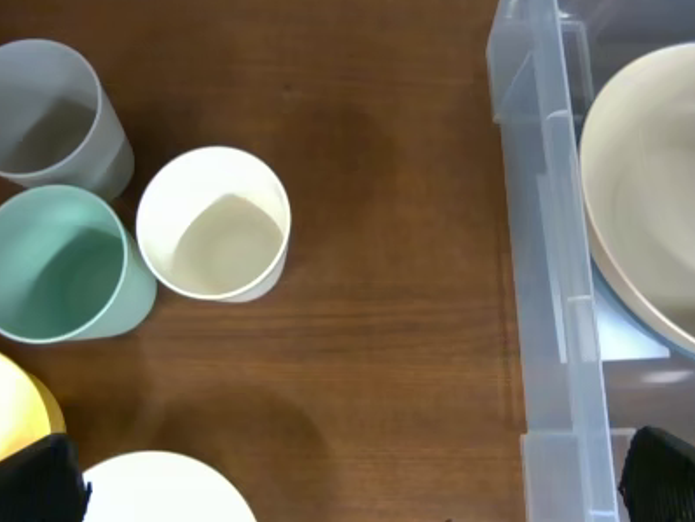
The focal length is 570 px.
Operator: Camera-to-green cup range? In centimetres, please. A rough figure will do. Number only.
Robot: 34
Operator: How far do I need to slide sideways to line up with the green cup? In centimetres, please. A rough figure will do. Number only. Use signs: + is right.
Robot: -18
